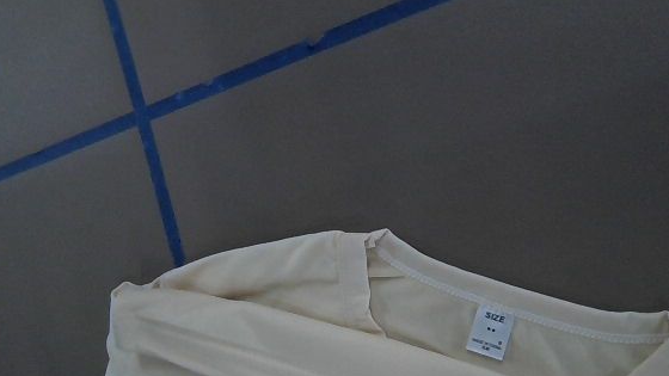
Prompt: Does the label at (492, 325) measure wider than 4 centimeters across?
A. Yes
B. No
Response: B. No

